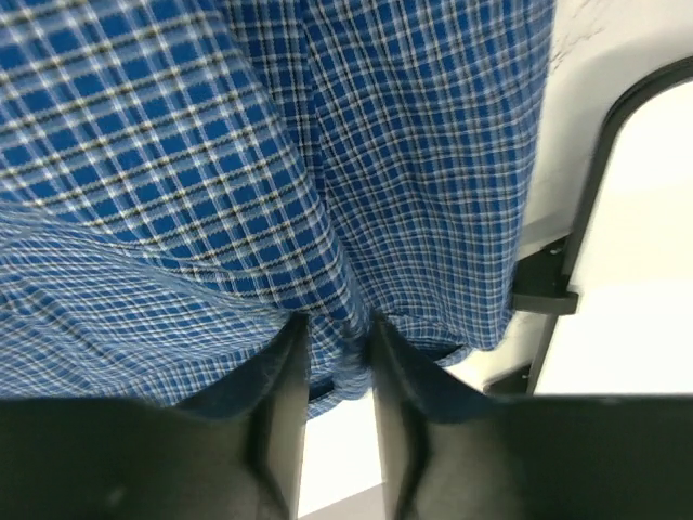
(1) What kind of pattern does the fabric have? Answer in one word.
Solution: Checked
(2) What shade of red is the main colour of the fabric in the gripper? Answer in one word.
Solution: Blue
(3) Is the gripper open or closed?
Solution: The gripper is closed, pinching a bit of fabric between its fingertips.
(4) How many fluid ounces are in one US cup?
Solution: 8 fluid ounces
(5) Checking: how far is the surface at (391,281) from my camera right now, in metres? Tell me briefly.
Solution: Roughly 0.191 metres from the viewpoint.
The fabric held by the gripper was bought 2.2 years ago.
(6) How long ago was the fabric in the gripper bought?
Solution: It was bought 2.2 years ago.
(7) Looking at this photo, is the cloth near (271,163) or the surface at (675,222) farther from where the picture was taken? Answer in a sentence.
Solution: It would be the surface at (675,222).
